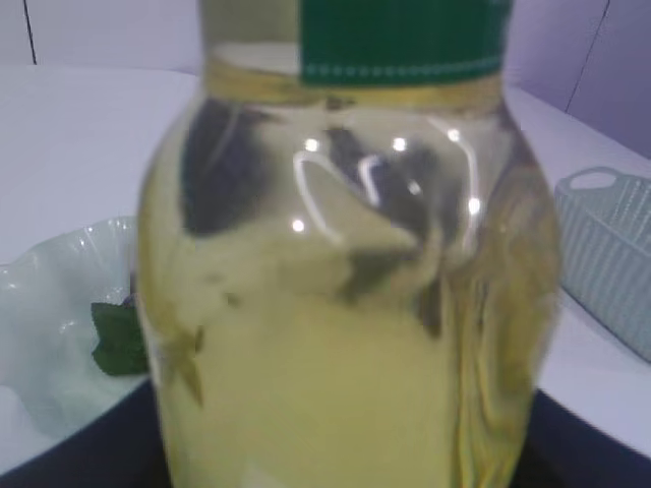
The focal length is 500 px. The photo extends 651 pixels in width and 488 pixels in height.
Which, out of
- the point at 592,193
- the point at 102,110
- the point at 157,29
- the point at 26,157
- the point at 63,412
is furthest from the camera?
the point at 157,29

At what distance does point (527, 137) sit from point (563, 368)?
0.52m

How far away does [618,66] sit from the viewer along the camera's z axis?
1037 millimetres

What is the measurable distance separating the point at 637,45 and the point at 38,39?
112.6cm

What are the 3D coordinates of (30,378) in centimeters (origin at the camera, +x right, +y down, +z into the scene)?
(-20.4, 10.4, 34.9)

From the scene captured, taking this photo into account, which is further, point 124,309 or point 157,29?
point 157,29

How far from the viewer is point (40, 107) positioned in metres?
0.74

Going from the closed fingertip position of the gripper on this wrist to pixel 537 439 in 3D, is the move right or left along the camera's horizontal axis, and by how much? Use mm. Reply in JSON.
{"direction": "right", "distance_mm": 28}

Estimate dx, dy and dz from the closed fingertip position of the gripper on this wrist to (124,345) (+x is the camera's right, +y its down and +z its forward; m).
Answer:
(-0.139, 0.048, 0.221)

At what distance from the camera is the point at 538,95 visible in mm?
1083

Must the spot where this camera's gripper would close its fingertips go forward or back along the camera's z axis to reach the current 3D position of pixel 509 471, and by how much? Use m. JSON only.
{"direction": "back", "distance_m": 0.043}

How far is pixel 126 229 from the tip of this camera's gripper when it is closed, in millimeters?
360

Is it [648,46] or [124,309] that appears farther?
[648,46]

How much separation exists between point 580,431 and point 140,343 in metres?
0.32

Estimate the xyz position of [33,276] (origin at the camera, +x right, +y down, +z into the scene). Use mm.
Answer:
(-212, 35, 366)

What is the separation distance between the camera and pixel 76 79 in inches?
33.40

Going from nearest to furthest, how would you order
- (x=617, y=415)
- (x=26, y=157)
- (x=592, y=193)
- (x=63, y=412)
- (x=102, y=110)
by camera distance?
(x=63, y=412) < (x=617, y=415) < (x=592, y=193) < (x=26, y=157) < (x=102, y=110)

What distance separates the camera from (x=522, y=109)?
1.00 metres

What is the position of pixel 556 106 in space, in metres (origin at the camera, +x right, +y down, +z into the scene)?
(0.501, -0.265, 1.094)

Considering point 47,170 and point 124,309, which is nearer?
point 124,309

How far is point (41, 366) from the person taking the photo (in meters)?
0.36

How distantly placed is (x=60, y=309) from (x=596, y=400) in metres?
0.41

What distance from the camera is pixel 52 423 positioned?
32.4 cm

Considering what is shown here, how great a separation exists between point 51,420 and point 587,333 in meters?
0.44

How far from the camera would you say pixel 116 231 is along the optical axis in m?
0.43

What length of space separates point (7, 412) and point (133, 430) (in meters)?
0.32

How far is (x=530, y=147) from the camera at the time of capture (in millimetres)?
776
